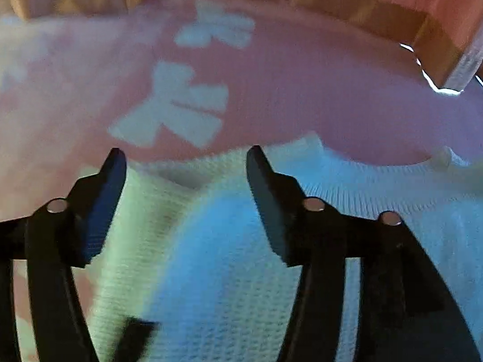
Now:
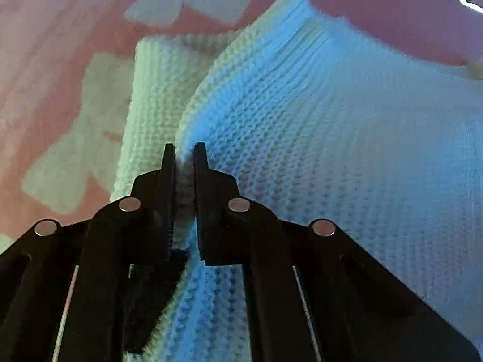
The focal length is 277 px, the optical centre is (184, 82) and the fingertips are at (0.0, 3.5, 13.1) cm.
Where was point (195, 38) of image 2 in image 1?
[171, 166]
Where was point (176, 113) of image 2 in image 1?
[154, 245]
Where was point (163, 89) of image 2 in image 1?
[142, 220]
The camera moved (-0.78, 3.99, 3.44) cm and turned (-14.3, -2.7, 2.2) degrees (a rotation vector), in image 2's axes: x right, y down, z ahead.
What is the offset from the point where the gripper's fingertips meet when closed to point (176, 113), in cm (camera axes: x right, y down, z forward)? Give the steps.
Match in image 1: (154, 245)
Lens distortion: too large to triangulate
Depth: about 14.4 cm
Right of the camera = (x - centre x) * depth / focal length = (176 - 184) * 14.4 / 277 = -0.4 cm
Down from the camera = (y - centre y) * depth / focal length = (113 - 82) * 14.4 / 277 = 1.6 cm
Offset = (right, down, depth) - fingertips = (-0.4, 1.6, 14.4) - (0.0, 3.5, 13.1) = (-0.4, -1.9, 1.3) cm
Would the fingertips close on that exact spot? no
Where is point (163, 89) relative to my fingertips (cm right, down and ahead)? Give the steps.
Match in image 1: (142, 220)
Lens distortion: too large to triangulate
Depth: about 15.1 cm
Right of the camera = (x - centre x) * depth / focal length = (163 - 184) * 15.1 / 277 = -1.1 cm
Down from the camera = (y - centre y) * depth / focal length = (89 - 82) * 15.1 / 277 = 0.4 cm
Offset = (right, down, depth) - fingertips = (-1.1, 0.4, 15.1) - (0.0, 3.5, 13.1) = (-1.1, -3.1, 2.0) cm
Would the fingertips close on that exact spot? no
